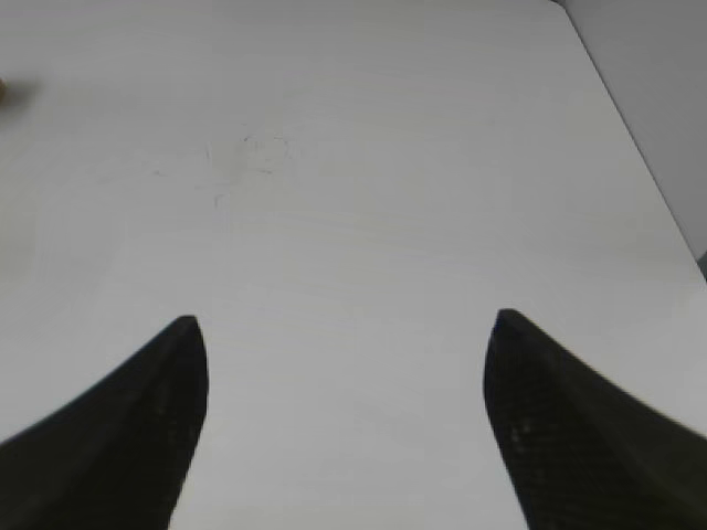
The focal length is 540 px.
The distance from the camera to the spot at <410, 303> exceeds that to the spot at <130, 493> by 29.4 cm.
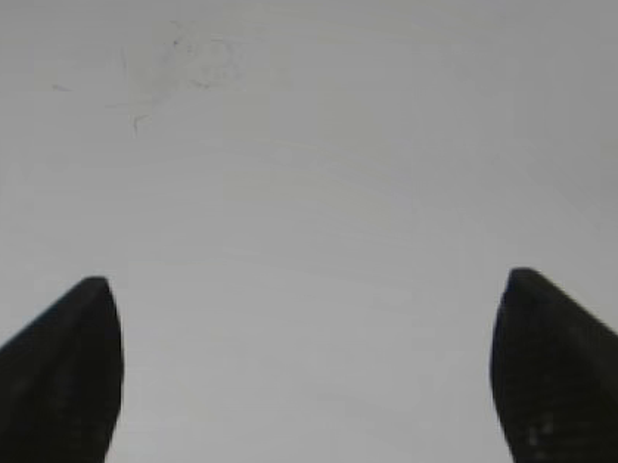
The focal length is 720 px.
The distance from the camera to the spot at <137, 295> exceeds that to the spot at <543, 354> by 25.7 cm.
